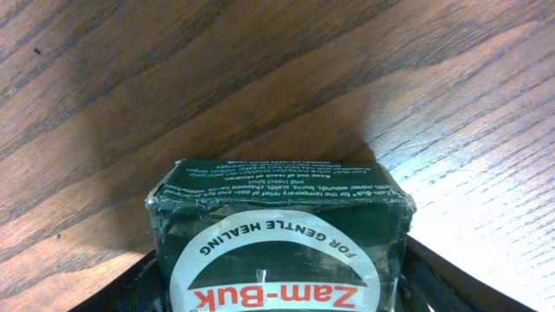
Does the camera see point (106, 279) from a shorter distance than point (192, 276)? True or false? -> False.
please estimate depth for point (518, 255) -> 9.8 cm.
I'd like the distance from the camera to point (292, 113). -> 8.3 cm.
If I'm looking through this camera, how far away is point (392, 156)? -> 8.7 cm.
